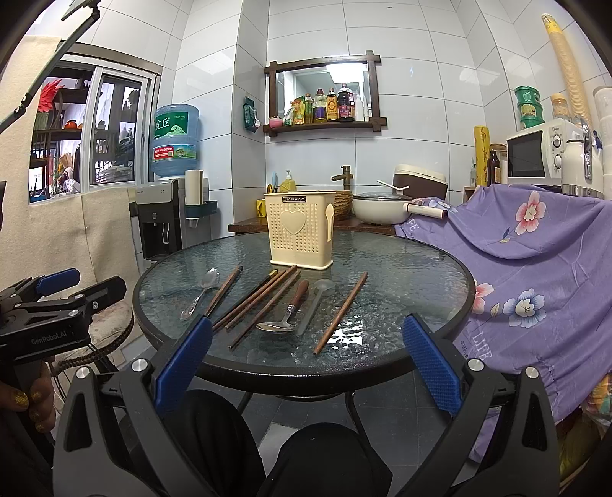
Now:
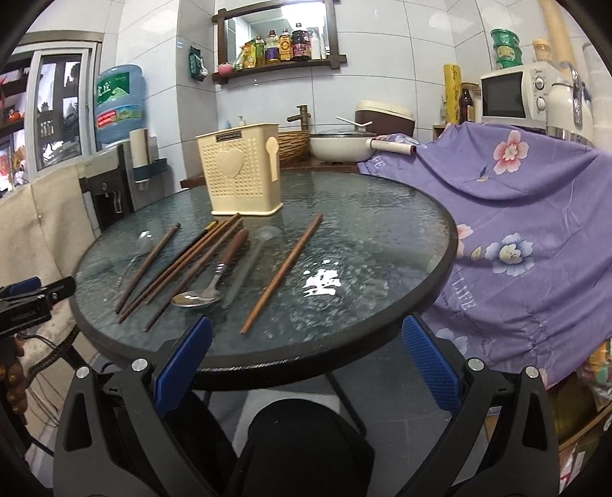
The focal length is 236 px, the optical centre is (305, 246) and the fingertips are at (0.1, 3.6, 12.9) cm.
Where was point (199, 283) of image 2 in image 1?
[270, 317]
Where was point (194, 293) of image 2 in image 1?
[273, 323]
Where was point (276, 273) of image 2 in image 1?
[336, 315]
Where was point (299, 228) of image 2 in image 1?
[349, 283]
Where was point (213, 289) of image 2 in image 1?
[286, 323]
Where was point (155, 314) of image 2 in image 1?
[237, 336]
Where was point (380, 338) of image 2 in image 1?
[405, 367]
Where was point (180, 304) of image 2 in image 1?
[265, 329]
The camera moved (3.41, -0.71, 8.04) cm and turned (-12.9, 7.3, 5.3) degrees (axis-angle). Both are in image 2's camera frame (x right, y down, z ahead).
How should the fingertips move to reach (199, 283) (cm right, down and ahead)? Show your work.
In image 1: (270, 317)
Lens distortion: too large to triangulate
Depth by eye ≈ 22.8 cm
Right of the camera ≈ -11.2 cm
Down from the camera ≈ 3.9 cm
Offset = (right, down, depth) - fingertips = (-11.2, 3.9, 22.8) - (0.1, 3.6, 12.9) = (-11.3, 0.3, 9.9) cm
Between the fingers? no
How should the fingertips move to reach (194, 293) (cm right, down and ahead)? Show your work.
In image 1: (273, 323)
Lens distortion: too large to triangulate
Depth by eye ≈ 19.5 cm
Right of the camera ≈ -10.1 cm
Down from the camera ≈ 4.3 cm
Offset = (right, down, depth) - fingertips = (-10.1, 4.3, 19.5) - (0.1, 3.6, 12.9) = (-10.2, 0.7, 6.6) cm
Between the fingers? no
